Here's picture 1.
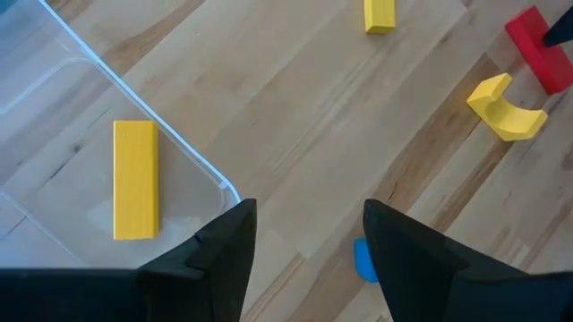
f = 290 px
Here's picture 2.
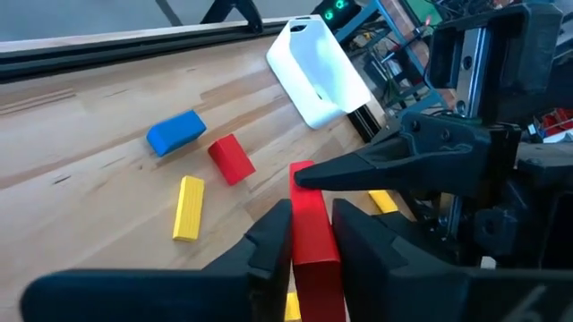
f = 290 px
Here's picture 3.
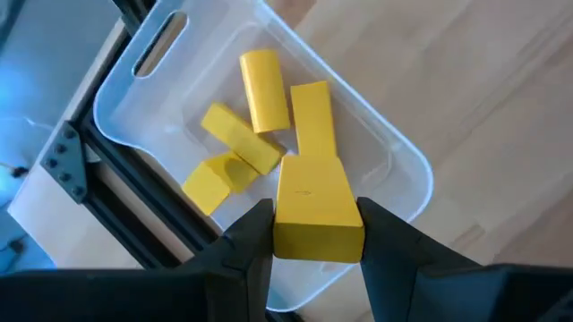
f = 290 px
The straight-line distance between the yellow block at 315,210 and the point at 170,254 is 25cm.
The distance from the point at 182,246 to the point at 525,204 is 30cm.
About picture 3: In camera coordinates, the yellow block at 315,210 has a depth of 9cm.
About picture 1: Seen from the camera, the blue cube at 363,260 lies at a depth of 26cm.
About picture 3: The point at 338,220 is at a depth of 9cm.
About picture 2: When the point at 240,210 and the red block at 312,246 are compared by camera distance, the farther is the point at 240,210.
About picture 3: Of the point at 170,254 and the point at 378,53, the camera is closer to the point at 378,53.
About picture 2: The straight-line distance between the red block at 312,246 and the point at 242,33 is 51cm.
